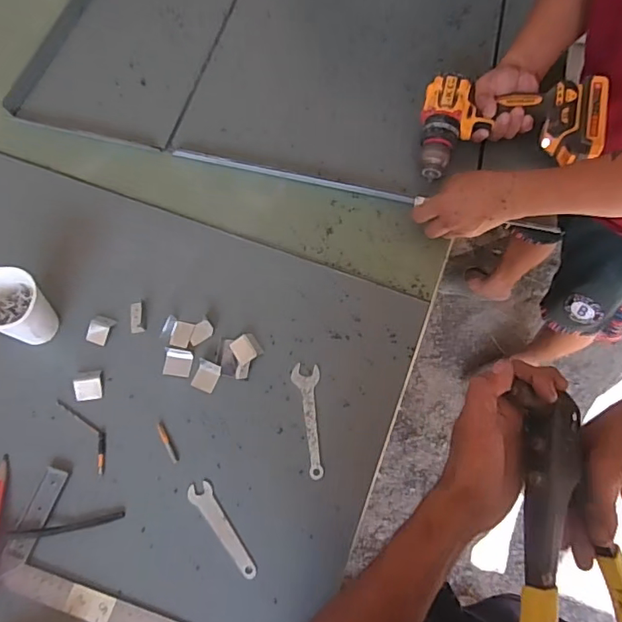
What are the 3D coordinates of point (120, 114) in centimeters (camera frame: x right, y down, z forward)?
(-29.1, -30.0, 79.6)

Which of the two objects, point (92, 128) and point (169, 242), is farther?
point (92, 128)

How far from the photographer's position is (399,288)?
2.245ft

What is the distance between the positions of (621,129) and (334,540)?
2.184 ft

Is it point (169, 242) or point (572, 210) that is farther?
point (169, 242)

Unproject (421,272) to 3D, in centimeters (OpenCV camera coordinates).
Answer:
(14.8, -5.1, 69.1)

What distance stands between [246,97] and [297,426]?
52.0 cm

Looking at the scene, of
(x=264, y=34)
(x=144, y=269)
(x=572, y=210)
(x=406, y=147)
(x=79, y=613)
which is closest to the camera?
(x=79, y=613)

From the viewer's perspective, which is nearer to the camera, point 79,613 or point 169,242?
point 79,613

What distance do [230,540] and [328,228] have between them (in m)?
0.414

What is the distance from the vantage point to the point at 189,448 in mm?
599

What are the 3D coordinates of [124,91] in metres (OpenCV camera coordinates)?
(-0.291, -0.342, 0.811)

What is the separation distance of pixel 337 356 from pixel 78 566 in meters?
0.364

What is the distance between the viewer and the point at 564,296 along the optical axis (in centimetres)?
104.5

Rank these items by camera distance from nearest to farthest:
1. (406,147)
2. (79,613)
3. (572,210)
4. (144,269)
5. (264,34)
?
1. (79,613)
2. (572,210)
3. (144,269)
4. (406,147)
5. (264,34)

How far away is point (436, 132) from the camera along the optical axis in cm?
71.9

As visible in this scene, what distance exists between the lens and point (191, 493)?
580mm

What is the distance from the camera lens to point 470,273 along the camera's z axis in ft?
5.357

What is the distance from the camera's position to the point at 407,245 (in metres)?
0.708

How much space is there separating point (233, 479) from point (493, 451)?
318mm

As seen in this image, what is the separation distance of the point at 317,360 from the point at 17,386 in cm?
36.1

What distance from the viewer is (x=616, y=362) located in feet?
4.984

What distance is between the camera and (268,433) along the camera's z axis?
0.607 metres
